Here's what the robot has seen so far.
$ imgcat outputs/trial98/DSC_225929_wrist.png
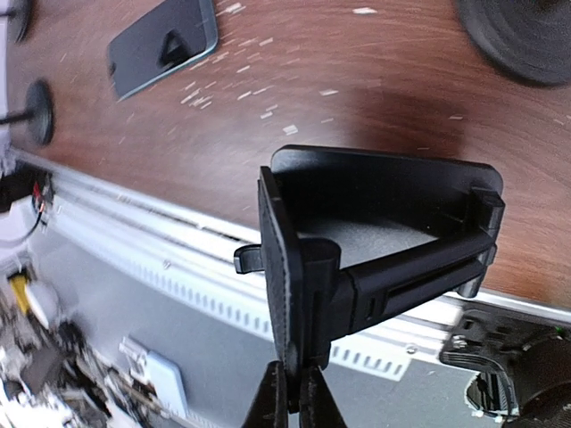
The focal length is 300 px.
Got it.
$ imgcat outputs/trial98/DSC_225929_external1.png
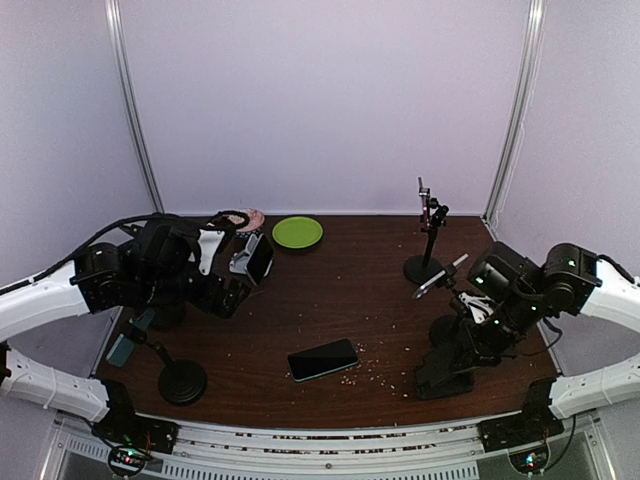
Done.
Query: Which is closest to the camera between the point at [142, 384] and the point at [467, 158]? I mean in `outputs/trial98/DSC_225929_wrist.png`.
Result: Closer: the point at [467, 158]
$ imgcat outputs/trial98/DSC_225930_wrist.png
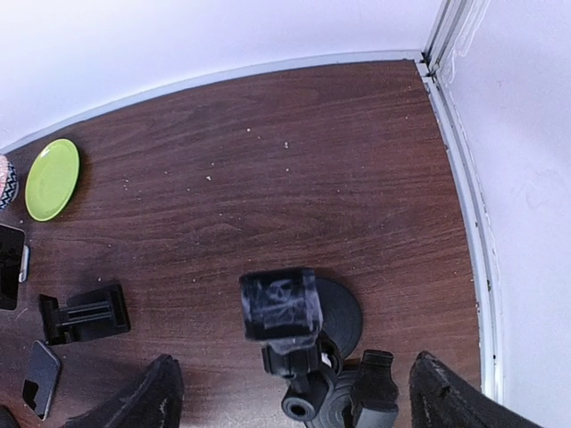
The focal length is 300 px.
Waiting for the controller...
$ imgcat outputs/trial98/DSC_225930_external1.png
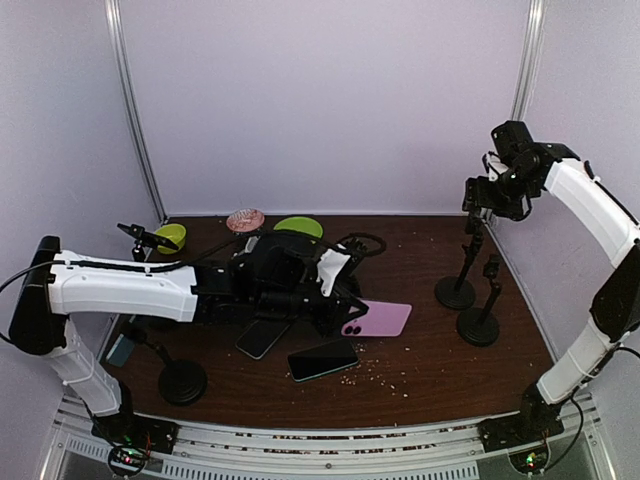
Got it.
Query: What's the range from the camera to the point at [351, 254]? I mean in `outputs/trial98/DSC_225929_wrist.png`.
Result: 15 cm or so.
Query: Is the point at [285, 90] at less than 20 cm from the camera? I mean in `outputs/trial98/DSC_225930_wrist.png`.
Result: no
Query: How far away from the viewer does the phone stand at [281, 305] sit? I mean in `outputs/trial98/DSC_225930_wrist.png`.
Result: The phone stand at [281, 305] sits about 10 cm away.
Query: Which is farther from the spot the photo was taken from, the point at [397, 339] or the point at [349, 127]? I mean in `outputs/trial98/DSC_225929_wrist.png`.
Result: The point at [397, 339] is farther.
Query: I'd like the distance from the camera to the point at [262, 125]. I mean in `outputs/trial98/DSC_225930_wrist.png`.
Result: The camera is 41 cm from the point at [262, 125].
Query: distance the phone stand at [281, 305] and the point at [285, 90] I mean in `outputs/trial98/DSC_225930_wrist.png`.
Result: Somewhere around 38 cm.
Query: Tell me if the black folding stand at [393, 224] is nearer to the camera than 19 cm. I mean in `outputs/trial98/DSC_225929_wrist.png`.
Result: yes
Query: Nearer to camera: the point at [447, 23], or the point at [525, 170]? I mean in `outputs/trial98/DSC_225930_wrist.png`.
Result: The point at [525, 170] sits closer.
